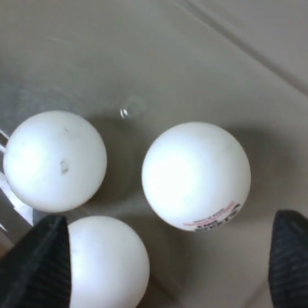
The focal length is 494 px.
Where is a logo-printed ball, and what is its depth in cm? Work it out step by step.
Location: (195, 176)
Edges: (142, 184), (250, 168)
Span in pixels = √((250 − 142)² + (184 − 168)²) = 109 px
True span ≈ 3.8 cm
Depth = focal length × true span ÷ span in pixels = 494 × 3.8 ÷ 109 = 17.2 cm
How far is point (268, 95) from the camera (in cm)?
20.2
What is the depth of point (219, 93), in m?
0.207
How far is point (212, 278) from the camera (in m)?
0.200
